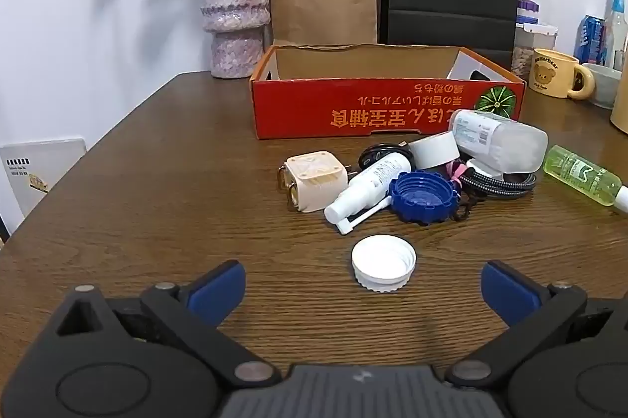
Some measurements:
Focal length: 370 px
When you look at this photo, can you tell me which of the two, the green spray bottle @ 590,181 or the red cardboard box @ 317,109, is positioned farther away from the camera that took it? Answer in a sentence.
Between the green spray bottle @ 590,181 and the red cardboard box @ 317,109, the more distant from the lens is the red cardboard box.
Need the white tape roll @ 434,150's length. Answer in a sentence.
The true length of the white tape roll @ 434,150, not its pixel size, is 1.7 inches.
How wide should I open the fingers to get around the beige square case @ 312,181? Answer in a sentence.
The physical width of the beige square case @ 312,181 comes out to 2.0 inches.
Please tell me whether the yellow mug @ 555,73 or the white tape roll @ 434,150 is farther from the camera. Answer in a sentence.
Seen from the camera, of the yellow mug @ 555,73 and the white tape roll @ 434,150 the further one is the yellow mug.
Is the white cap @ 384,264 small enough across to fit a 2.2 inches opening? Yes or no?
Yes.
